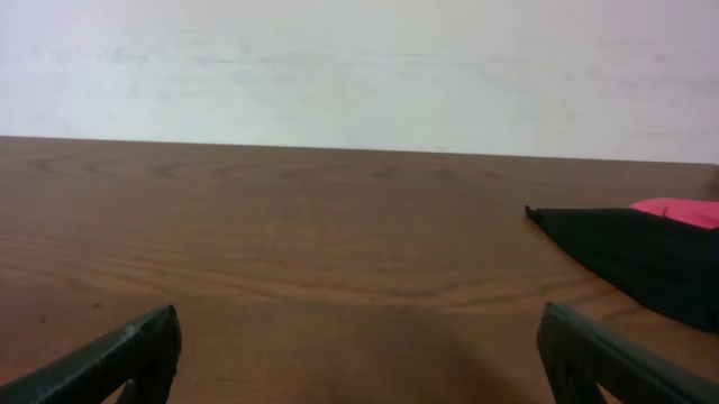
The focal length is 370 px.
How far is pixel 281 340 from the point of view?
0.950 ft

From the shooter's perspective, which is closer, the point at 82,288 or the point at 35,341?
the point at 35,341

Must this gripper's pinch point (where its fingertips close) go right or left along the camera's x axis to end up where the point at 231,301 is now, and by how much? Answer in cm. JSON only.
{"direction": "left", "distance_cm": 11.0}

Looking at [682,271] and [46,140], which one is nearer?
[682,271]

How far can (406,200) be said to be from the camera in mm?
480

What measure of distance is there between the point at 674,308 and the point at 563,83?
1.166ft

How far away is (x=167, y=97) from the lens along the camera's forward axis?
598 mm

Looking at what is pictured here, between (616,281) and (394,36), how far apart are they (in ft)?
1.360

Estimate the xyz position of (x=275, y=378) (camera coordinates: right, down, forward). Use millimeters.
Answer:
(-58, 129, 261)

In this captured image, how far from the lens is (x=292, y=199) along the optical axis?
1.558ft

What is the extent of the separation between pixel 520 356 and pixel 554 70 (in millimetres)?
442

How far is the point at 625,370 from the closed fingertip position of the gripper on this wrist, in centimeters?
5.7

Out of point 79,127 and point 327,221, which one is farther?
point 79,127

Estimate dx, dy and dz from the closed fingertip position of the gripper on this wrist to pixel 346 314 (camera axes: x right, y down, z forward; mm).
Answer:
(-8, 64, 218)

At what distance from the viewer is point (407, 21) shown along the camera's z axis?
52.0 centimetres

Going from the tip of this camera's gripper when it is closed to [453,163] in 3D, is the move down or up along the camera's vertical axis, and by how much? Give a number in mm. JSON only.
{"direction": "up", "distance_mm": 94}

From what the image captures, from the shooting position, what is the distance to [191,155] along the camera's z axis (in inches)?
23.17

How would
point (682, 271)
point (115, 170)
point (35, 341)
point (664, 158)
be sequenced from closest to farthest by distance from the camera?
point (35, 341) < point (682, 271) < point (115, 170) < point (664, 158)

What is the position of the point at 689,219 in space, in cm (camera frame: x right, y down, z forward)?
(39.4, 2.3, 42.8)

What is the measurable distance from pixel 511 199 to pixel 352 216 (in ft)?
0.711

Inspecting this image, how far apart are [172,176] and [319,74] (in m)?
0.267

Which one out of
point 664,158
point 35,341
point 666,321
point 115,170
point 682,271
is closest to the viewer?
point 35,341

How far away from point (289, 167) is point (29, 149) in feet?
1.459

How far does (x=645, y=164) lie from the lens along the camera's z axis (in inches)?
23.16

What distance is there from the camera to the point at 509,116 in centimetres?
57.7

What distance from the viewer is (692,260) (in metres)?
0.371

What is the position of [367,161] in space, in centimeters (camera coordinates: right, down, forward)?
(1.9, -6.3, 58.2)
